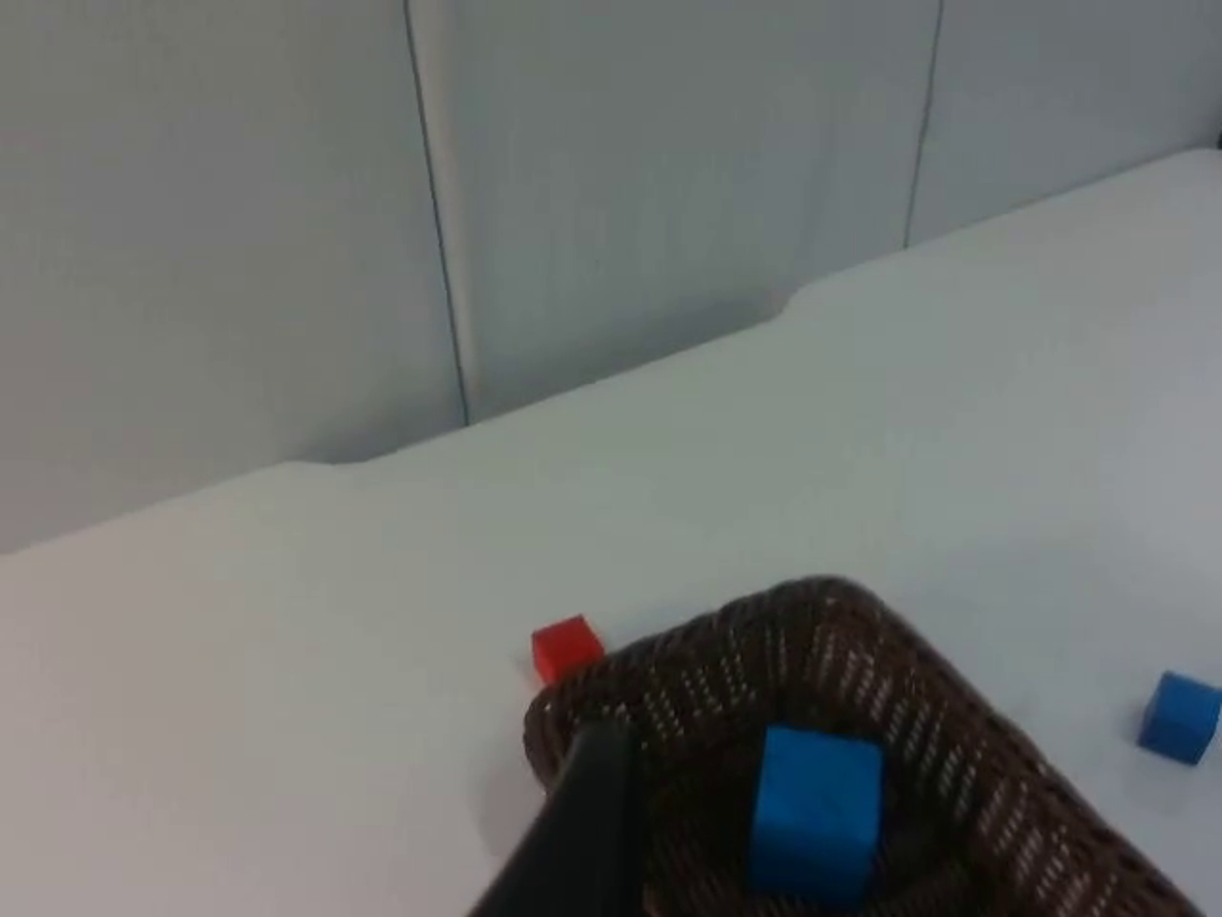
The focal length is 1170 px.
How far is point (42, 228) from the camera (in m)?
0.613
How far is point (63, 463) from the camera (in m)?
0.699
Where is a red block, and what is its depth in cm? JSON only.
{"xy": [566, 644], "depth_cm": 60.8}
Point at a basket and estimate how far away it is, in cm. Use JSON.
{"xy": [986, 830], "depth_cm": 51.8}
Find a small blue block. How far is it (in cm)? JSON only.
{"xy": [821, 782], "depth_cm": 49.2}
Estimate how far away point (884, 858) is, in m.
0.527
